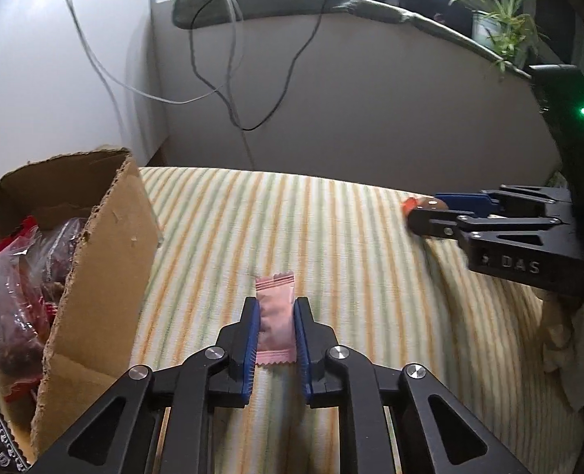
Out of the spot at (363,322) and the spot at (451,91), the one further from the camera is the spot at (451,91).
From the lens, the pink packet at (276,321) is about 11.5 centimeters away.
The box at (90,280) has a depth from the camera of 6.5 centimeters.
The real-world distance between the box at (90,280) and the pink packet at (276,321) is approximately 8.3 centimeters.
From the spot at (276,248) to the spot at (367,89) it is 41.7 centimeters.
